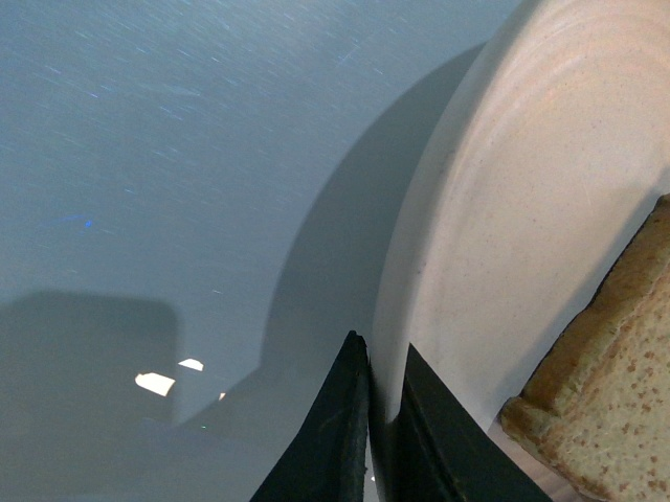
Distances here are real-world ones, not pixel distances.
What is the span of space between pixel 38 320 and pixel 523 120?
0.411 ft

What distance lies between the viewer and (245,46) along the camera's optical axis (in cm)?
9.6

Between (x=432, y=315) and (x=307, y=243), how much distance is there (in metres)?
0.04

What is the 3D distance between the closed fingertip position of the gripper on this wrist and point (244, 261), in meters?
0.04

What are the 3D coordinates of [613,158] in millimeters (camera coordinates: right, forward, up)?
(87, 129, 31)

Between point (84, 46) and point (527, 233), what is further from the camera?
point (527, 233)

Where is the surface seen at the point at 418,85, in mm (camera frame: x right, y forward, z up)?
(24, 118, 49)

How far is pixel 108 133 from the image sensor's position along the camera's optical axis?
3.49 inches

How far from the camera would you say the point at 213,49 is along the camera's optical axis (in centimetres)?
9.3

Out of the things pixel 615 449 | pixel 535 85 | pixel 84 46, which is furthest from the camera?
pixel 615 449

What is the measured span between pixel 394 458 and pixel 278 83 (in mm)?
87

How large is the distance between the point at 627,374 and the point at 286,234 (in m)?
0.11

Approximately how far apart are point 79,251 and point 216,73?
0.05m

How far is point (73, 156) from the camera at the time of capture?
87mm

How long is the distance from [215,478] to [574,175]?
0.13 metres

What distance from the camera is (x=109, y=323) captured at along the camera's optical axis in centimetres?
9.8

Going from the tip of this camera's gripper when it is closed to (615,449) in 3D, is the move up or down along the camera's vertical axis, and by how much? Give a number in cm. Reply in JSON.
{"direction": "down", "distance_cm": 3.7}

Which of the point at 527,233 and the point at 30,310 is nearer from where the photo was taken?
the point at 30,310

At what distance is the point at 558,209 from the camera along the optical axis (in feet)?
0.39

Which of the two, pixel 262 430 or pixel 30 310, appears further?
pixel 262 430

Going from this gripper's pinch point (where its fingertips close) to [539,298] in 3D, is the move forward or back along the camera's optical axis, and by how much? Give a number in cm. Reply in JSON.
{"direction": "forward", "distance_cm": 2.2}

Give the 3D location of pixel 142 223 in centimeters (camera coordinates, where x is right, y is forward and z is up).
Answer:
(-4.4, 9.6, 0.8)

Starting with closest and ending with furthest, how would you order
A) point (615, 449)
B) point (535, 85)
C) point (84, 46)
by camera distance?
point (84, 46)
point (535, 85)
point (615, 449)

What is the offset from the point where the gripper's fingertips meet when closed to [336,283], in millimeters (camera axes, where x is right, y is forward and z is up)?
(-8, 15, 14)

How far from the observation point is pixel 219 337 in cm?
10.8

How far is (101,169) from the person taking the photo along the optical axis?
90 mm

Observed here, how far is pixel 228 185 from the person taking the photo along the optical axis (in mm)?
102
